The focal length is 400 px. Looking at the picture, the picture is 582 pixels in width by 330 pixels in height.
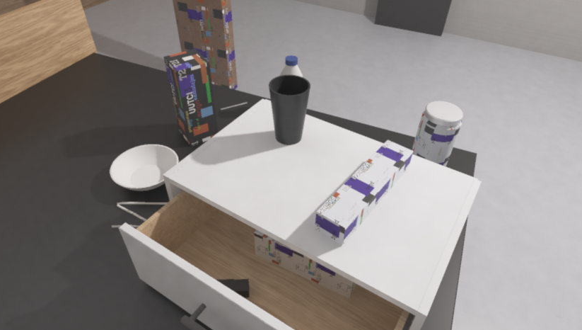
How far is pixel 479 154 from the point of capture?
205.9cm

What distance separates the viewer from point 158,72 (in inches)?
46.49

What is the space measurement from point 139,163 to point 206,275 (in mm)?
445

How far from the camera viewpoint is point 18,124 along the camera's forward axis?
3.201 feet

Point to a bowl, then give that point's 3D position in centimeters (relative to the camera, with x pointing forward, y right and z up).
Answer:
(143,166), at (86.3, -32.2, -0.4)

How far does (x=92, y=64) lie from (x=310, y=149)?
0.877m

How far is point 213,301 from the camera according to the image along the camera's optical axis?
1.693 feet

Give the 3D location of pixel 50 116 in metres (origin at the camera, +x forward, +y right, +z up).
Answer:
(1.003, -0.609, 0.123)

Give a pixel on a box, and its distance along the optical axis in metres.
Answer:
[192, 95], 0.849 metres

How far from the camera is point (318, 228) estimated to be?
21.39 inches

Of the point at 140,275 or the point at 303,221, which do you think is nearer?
the point at 303,221

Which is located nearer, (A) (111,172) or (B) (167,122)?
(A) (111,172)

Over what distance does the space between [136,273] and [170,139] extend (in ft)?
1.201

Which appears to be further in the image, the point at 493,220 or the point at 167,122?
the point at 493,220

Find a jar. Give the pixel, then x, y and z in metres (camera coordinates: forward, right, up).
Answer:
[438,132], at (0.795, 0.296, 0.066)

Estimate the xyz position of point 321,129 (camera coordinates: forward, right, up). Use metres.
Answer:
(0.725, 0.056, 0.066)

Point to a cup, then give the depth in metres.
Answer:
(288, 107), 0.627 metres

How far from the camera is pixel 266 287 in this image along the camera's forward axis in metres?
0.640

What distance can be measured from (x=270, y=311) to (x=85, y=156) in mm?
569

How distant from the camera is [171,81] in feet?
2.820

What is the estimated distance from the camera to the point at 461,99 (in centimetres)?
245.8
